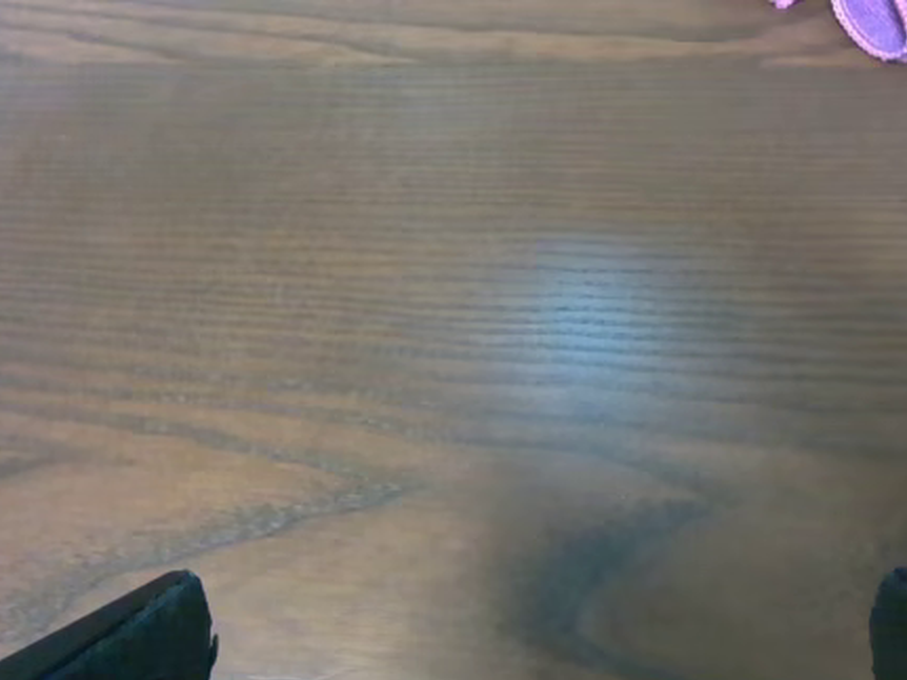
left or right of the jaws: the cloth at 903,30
right

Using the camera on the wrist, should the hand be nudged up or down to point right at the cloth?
up

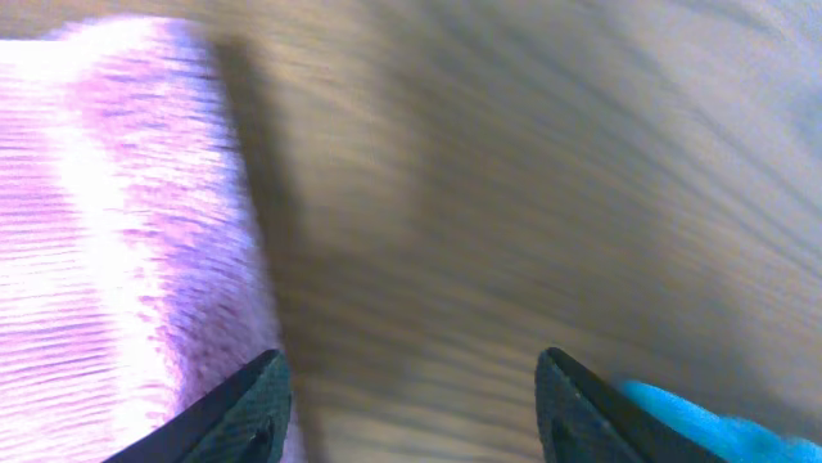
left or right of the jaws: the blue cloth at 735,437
right

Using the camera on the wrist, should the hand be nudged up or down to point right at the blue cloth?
down

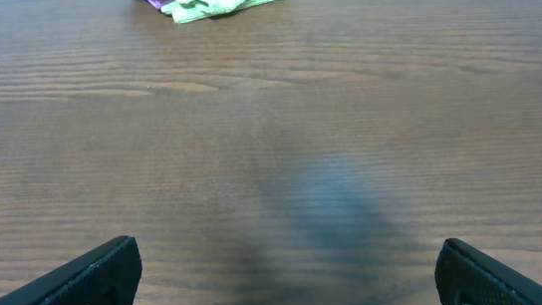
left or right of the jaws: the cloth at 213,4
left

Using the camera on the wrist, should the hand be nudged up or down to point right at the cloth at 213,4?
up

